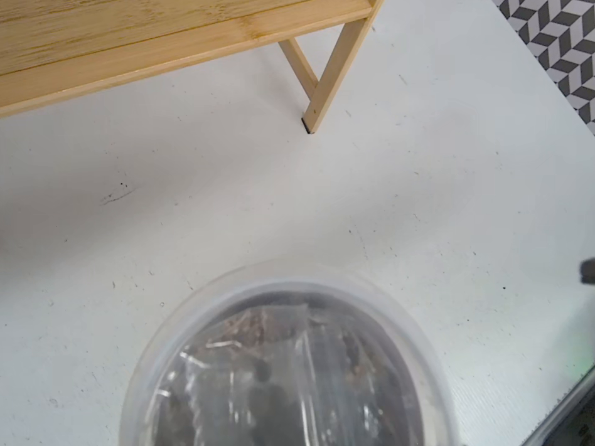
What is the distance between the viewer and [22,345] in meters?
0.337

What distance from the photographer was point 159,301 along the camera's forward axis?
14.96 inches

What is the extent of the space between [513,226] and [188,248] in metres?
0.383

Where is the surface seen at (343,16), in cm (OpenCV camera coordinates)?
(3.3, -14.1, 30.9)

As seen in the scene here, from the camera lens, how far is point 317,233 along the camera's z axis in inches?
17.66

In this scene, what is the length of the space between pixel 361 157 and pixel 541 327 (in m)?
0.266

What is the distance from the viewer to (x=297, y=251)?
1.427 feet

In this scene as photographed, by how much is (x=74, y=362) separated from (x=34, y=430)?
0.174ft

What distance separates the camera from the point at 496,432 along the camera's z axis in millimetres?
441

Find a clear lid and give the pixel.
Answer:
(290, 421)

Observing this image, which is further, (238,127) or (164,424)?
(238,127)

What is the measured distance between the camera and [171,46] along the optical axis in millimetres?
261

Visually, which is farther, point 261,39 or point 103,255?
point 103,255

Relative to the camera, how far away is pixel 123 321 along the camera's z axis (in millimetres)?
365

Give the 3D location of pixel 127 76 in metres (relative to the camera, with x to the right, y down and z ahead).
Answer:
(-0.103, -0.083, 0.248)

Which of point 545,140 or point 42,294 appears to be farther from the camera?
point 545,140

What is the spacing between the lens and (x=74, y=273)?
0.365 metres

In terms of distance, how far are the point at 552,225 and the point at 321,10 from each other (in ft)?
1.341
